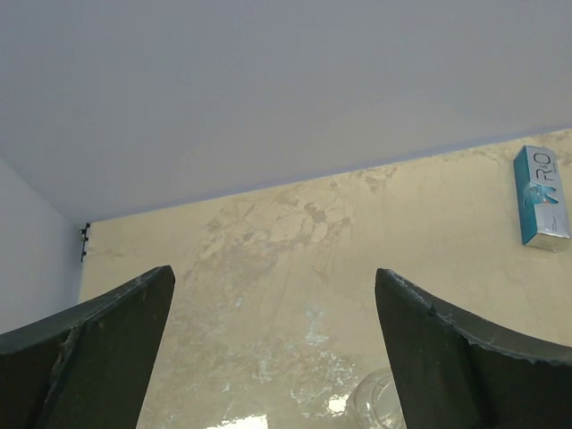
How far is the spot at (298, 45) located from the spot at (179, 218)? Measure in centimeters. Digits only.
Answer: 34.7
From the camera, how far is the spot at (287, 336)? Measure in centimeters. Digits only.
Answer: 49.1
How far is the spot at (58, 326) located from the spot at (88, 243)? Measure in centimeters. Digits only.
Answer: 59.0
What distance is there between the spot at (256, 135) and the spot at (307, 51)? Measure in centimeters. Digits only.
Answer: 15.0
